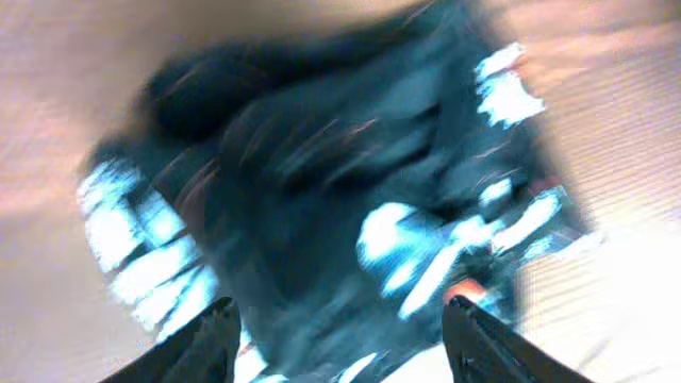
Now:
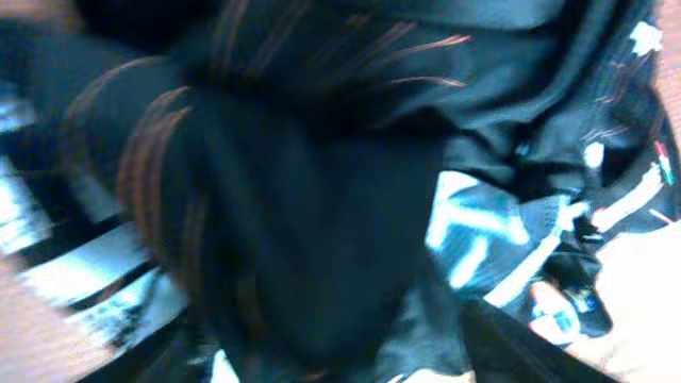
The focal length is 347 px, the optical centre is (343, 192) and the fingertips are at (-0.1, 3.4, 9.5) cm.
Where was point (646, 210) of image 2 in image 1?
[549, 229]
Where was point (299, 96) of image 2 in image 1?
[275, 169]
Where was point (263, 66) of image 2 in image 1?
[251, 153]
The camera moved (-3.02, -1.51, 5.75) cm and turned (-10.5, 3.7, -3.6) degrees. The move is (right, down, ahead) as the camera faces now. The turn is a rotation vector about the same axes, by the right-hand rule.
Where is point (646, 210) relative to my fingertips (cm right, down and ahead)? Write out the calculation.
In image 1: (549, 229)
Lens distortion: small
Without the rotation = (549, 229) rotated by (10.5, -3.7, 3.6) degrees = (518, 177)
Disparity in x = 518 - 646 = -128 px
Pixels from centre = 518 - 343 = 175 px
Depth = (focal length · move right - pixels from centre · move ahead) / disparity = (347 · (-3.02) - 175 · 5.75) / (-128) = (-1047.94 - 1006.25) / (-128) = -2054.19 / (-128) = 16.0 cm
Right of the camera ≈ 14.2 cm
Down from the camera ≈ 0.8 cm
Offset = (right, down, depth) - fingertips = (14.2, 0.8, 16.0) - (-0.1, 3.4, 9.5) = (14.3, -2.6, 6.5) cm
Between the fingers? no
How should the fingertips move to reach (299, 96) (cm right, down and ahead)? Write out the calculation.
In image 1: (275, 169)
Lens distortion: small
Without the rotation = (275, 169) rotated by (10.5, -3.7, 3.6) degrees = (253, 98)
Disparity in x = 253 - 299 = -46 px
Pixels from centre = 253 - 343 = -90 px
Depth = (focal length · move right - pixels from centre · move ahead) / disparity = (347 · (-3.02) - (-90) · 5.75) / (-46) = (-1047.94 - (-517.5)) / (-46) = -530.44 / (-46) = 11.5 cm
Right of the camera = (x - centre x) · depth / focal length = (299 - 343) · 11.5 / 347 = -1.5 cm
Down from the camera = (y - centre y) · depth / focal length = (96 - 192) · 11.5 / 347 = -3.2 cm
Offset = (right, down, depth) - fingertips = (-1.5, -3.2, 11.5) - (-0.1, 3.4, 9.5) = (-1.4, -6.6, 2.0) cm
Between the fingers? no
